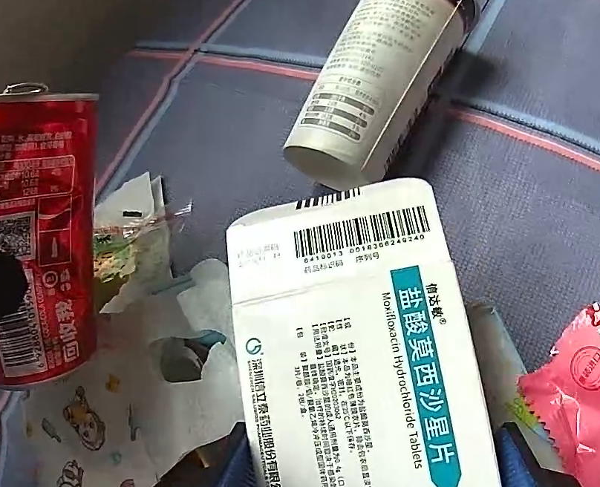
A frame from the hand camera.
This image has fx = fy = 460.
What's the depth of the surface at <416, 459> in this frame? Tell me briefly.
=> Around 0.094 meters.
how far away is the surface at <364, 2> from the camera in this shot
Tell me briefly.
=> Somewhere near 0.190 meters.
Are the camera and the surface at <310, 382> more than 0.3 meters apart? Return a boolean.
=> false
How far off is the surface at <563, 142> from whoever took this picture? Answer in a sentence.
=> It's 0.182 meters away.
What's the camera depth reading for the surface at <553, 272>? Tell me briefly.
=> About 0.161 meters.
